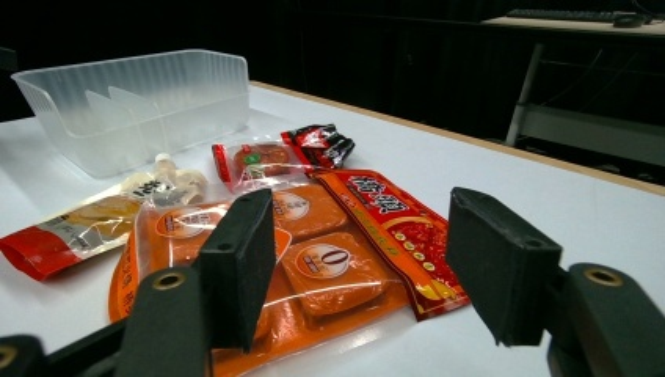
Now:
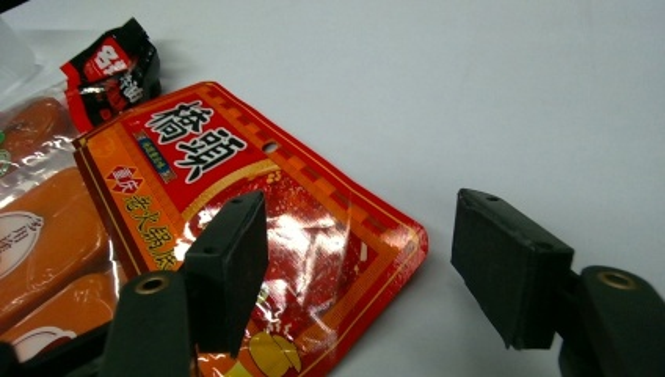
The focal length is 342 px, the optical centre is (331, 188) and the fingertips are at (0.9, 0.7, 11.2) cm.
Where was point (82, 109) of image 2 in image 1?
[303, 157]
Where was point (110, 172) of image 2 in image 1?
[339, 194]
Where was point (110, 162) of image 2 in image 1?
[337, 190]
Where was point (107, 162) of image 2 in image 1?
[336, 189]
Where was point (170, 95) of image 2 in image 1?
[357, 170]
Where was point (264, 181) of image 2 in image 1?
[424, 225]
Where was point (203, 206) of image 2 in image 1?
[391, 226]
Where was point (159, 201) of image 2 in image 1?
[367, 216]
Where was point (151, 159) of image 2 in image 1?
[357, 196]
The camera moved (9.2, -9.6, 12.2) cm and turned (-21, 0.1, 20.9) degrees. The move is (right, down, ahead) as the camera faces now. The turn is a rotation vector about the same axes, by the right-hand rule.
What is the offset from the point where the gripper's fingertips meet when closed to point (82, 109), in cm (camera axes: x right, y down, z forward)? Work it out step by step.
In image 1: (303, 157)
Lens distortion: small
Corrected for the turn = (303, 157) rotated by (21, -0.1, -20.9) degrees = (265, 37)
Parallax in x = 265 − 82 = 183 px
Pixels from centre = 265 − 331 = -66 px
Depth = (focal length × move right − pixels from centre × move ahead) / parallax = (342 × 9.2 − (-66) × 12.2) / 183 = (3146.4 − (-805.2)) / 183 = 3951.6 / 183 = 21.6 cm
Right of the camera ≈ -15.9 cm
Down from the camera ≈ -5.1 cm
Offset = (right, down, depth) − fingertips = (-15.9, -5.1, 21.6) − (0.9, 0.7, 11.2) = (-16.8, -5.8, 10.4) cm
Is that point where the fingertips would close? no
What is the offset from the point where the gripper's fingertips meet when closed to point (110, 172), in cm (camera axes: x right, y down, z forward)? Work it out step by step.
In image 1: (339, 194)
Lens distortion: small
Corrected for the turn = (339, 194) rotated by (21, -0.1, -20.9) degrees = (317, 63)
Parallax in x = 317 − 110 = 207 px
Pixels from centre = 317 − 331 = -14 px
Depth = (focal length × move right − pixels from centre × move ahead) / parallax = (342 × 9.2 − (-14) × 12.2) / 207 = (3146.4 − (-170.8)) / 207 = 3317.2 / 207 = 16.0 cm
Right of the camera ≈ -10.5 cm
Down from the camera ≈ -0.8 cm
Offset = (right, down, depth) − fingertips = (-10.5, -0.8, 16.0) − (0.9, 0.7, 11.2) = (-11.4, -1.5, 4.8) cm
Is that point where the fingertips would close? no
